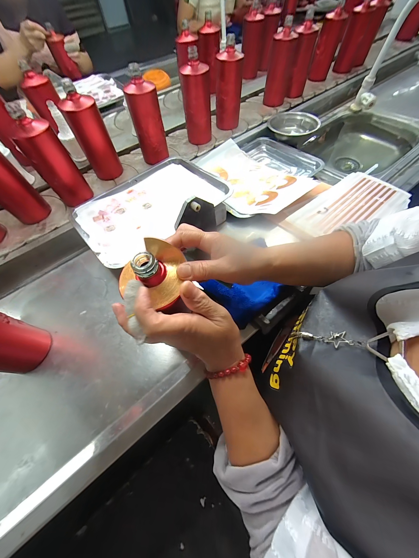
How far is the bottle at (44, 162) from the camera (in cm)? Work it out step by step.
Endpoints: (7, 104), (75, 207)
Real size ≈ 30.0 cm
Size in pixels = sqrt((75 - 7)^2 + (207 - 104)^2) = 123 px
Focal length ≈ 200 px
Depth = focal length * real size / size in pixels = 200 * 30.0 / 123 = 48.8 cm
